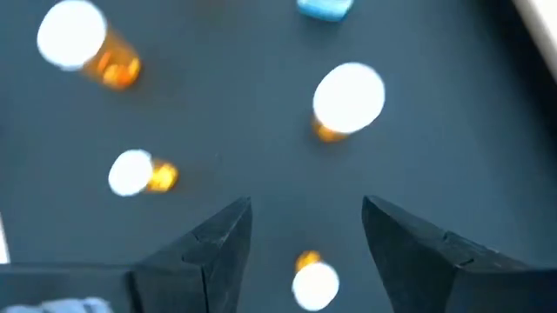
Which way should I jog the tool to line it up with the white cap at (349, 96), left or right? Answer: right
